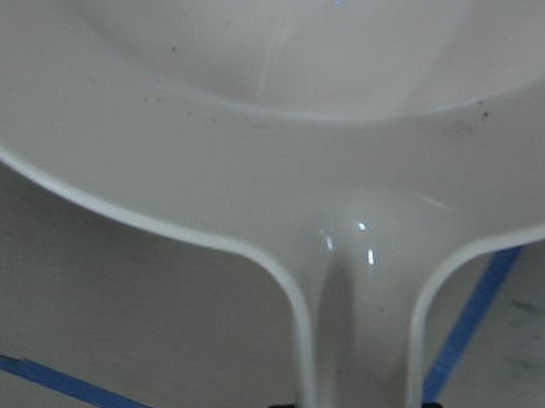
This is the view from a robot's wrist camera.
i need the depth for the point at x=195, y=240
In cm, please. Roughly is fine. Somewhere near 13 cm.
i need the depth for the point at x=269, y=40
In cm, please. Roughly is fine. Somewhere near 17 cm.
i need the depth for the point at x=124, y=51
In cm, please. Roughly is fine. Somewhere near 17 cm.
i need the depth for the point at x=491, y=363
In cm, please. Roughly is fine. Somewhere near 26 cm.
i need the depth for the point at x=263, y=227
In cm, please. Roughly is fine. Somewhere near 14 cm.
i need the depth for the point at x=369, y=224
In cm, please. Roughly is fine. Somewhere near 14 cm.
